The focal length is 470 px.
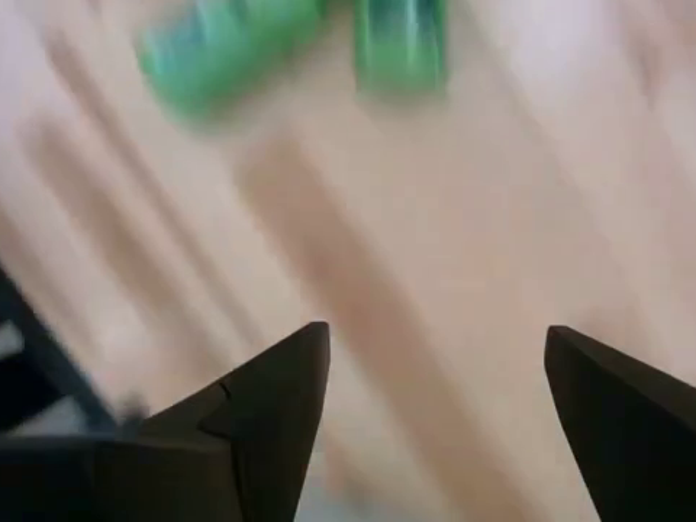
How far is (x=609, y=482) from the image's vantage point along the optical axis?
3.00 inches

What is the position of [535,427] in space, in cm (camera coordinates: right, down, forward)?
(9.5, 8.4, 22.8)

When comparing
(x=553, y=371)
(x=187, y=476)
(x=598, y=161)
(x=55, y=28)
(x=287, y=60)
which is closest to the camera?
(x=187, y=476)

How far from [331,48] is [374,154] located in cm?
4.9

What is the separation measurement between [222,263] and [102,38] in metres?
0.119

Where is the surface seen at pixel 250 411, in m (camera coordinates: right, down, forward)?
(-0.013, 0.021, 0.067)

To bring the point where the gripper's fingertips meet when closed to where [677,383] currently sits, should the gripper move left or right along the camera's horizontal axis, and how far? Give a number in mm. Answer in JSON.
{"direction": "right", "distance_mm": 31}

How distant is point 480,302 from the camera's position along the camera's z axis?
22.0cm

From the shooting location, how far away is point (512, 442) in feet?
0.767

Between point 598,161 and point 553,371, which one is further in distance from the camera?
point 598,161

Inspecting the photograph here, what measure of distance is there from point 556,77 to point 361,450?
0.208 m

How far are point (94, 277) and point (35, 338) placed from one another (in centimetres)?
5.7

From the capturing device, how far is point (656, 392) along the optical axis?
2.66 inches

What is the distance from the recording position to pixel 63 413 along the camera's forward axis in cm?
28.9

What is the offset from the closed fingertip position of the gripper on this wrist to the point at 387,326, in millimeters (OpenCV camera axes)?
(-1, 14, 127)

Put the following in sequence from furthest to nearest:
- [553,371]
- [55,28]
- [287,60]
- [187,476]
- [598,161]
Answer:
[55,28], [287,60], [598,161], [553,371], [187,476]

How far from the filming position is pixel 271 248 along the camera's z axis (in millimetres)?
239

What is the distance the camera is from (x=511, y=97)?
0.641ft

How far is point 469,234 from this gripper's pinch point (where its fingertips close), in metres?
0.116

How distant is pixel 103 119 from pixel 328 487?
227 mm

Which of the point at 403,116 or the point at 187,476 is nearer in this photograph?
the point at 187,476

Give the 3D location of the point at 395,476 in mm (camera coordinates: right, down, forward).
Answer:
(26, 118, 256)

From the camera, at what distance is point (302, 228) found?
233mm

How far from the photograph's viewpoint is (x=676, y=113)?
0.181 meters

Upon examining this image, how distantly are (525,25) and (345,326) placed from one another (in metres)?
0.159

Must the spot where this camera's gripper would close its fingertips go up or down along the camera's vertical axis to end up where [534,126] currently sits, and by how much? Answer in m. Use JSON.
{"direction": "up", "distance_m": 0.077}

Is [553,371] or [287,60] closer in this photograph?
[553,371]
